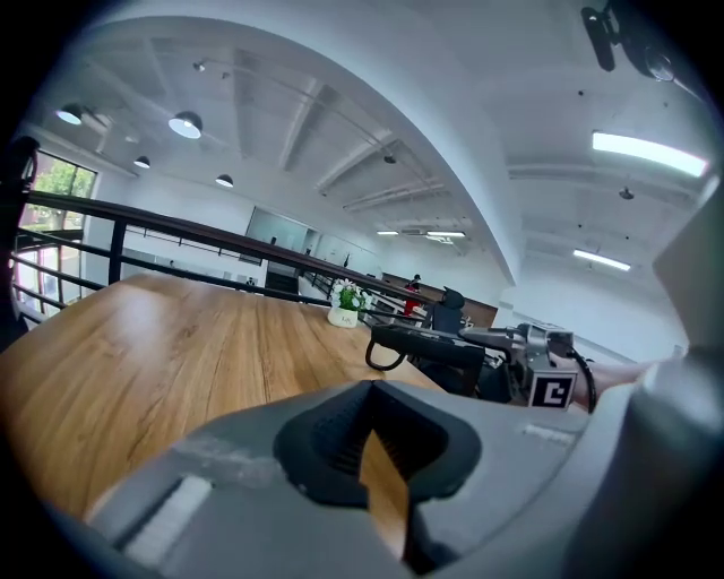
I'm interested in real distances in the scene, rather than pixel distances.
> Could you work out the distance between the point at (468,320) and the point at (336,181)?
5.48 m
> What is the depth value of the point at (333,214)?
5.69 m
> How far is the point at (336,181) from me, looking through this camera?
4.44 m
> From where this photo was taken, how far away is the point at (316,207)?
5.39 m
